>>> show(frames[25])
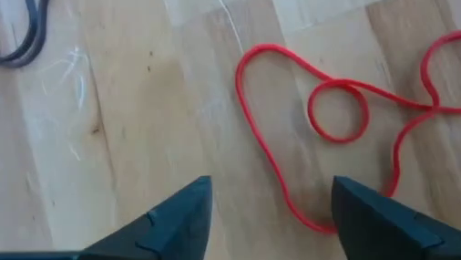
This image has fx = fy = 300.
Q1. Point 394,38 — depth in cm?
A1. 9.9

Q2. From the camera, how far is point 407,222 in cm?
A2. 6.8

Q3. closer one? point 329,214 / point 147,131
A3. point 329,214

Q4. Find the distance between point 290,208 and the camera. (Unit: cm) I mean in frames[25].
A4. 11.0

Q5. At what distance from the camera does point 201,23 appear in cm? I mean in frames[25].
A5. 12.4

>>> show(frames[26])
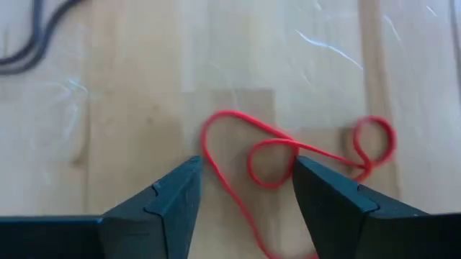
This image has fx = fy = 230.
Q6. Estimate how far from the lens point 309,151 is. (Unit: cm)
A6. 8.8

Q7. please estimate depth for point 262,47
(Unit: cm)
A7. 8.9

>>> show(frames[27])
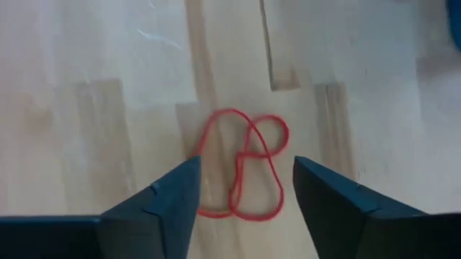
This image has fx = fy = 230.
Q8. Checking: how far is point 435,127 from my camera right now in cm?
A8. 14.1

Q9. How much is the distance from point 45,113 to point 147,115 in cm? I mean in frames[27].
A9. 6.1

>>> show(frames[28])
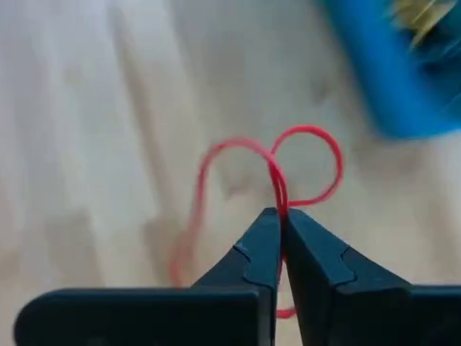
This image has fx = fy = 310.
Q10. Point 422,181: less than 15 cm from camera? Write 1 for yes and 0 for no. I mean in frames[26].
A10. 1

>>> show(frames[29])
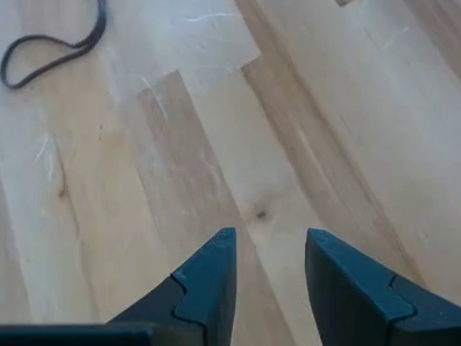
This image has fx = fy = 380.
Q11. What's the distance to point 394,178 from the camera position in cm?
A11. 16.0

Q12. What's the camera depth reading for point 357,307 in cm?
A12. 7.1

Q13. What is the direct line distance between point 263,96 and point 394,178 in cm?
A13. 7.3

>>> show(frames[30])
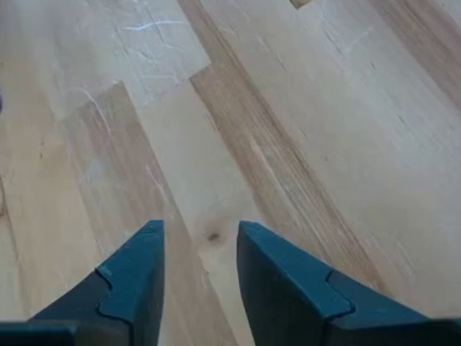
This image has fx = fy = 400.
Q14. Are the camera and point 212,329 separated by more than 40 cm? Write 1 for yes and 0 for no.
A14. 0

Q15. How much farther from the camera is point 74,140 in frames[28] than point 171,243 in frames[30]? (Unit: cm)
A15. 3.7

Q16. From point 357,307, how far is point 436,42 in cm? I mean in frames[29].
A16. 14.3

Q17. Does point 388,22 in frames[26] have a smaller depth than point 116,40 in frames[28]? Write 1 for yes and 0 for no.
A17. 1

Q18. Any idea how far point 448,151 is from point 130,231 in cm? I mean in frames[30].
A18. 13.0

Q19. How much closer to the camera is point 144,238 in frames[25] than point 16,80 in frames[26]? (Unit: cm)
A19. 2.5

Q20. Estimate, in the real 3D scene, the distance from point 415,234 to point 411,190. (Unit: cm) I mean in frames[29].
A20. 1.8

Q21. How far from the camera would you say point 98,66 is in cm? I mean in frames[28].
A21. 21.6

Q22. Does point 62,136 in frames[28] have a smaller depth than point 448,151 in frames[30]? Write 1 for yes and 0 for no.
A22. 0

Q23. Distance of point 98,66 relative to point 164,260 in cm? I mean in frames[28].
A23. 13.6

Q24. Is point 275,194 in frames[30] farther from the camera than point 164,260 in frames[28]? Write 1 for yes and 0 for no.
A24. 0

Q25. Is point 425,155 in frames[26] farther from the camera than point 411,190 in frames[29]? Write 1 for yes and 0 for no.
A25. 0

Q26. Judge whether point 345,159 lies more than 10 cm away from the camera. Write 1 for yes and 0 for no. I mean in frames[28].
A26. 1

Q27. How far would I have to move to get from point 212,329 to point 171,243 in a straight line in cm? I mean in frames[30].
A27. 3.9

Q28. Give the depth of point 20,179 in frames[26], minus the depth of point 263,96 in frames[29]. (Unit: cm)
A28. -10.2

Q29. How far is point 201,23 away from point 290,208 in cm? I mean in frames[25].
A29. 8.2

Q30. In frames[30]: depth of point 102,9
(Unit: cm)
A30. 21.5

